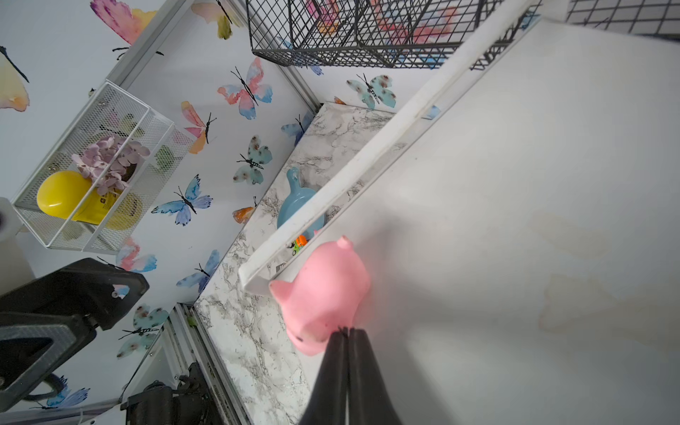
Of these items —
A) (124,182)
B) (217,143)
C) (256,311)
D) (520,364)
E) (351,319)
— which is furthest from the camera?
(217,143)

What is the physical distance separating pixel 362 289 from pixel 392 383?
0.113 feet

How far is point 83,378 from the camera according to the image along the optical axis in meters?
0.61

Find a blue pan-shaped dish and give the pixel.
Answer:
[298, 205]

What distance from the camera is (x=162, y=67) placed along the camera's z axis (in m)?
0.53

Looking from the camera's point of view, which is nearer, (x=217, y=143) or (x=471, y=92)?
(x=471, y=92)

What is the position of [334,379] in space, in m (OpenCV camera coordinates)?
(-0.002, 0.046, 0.070)

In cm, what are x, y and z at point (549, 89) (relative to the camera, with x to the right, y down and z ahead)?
(9.3, -5.1, 10.7)

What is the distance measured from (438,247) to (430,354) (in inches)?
1.56

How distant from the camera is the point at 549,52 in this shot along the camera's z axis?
0.370 ft

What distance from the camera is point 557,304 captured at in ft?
0.26

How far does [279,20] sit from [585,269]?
0.69 metres

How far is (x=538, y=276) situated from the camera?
0.276 feet

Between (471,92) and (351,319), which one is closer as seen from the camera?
(351,319)

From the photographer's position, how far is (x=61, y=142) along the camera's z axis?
0.43 metres

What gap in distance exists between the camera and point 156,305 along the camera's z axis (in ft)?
2.28

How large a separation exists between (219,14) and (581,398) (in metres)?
0.78

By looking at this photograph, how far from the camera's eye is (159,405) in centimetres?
44.0
